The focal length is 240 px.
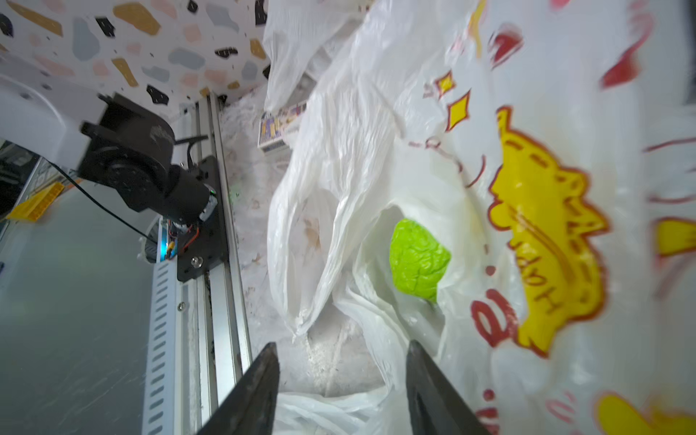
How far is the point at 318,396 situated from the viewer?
20.9 cm

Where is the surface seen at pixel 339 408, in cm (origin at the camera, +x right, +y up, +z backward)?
(-0.3, -14.7, -20.0)

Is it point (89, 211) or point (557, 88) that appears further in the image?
point (89, 211)

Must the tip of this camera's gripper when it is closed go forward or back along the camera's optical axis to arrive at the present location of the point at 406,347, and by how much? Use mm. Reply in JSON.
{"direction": "forward", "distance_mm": 89}

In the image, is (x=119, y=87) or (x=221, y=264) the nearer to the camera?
(x=221, y=264)

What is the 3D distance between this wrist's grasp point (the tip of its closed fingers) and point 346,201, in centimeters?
10.3

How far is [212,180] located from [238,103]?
0.191m

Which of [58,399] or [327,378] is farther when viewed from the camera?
[58,399]

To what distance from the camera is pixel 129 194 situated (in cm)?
26.6

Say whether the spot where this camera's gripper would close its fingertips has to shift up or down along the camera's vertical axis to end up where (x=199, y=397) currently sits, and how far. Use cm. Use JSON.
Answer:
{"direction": "down", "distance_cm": 11.6}

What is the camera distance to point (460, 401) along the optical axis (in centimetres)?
6.6

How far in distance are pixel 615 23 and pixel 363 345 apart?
22.6 cm

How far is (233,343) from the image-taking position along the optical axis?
257mm

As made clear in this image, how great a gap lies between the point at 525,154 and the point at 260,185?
12.65 inches

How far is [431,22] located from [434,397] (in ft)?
0.650

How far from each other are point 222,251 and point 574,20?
340 mm

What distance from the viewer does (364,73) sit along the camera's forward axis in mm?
178

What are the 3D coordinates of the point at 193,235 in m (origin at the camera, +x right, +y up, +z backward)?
(-0.203, -0.024, -0.332)

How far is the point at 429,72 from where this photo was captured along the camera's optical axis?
0.169 m

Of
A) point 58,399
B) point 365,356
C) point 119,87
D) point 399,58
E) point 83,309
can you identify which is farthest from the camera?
point 119,87

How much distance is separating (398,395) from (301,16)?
50.2 cm

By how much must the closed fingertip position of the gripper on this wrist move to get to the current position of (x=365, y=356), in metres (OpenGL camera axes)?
(0.019, -0.062, -0.116)

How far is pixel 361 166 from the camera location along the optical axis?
0.177 metres

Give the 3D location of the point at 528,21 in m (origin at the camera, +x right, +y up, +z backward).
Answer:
(0.082, 0.080, -0.107)

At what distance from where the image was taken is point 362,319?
213mm

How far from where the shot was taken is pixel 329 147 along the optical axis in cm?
17.7

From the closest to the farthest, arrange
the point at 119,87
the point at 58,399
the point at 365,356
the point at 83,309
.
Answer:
the point at 365,356, the point at 58,399, the point at 83,309, the point at 119,87
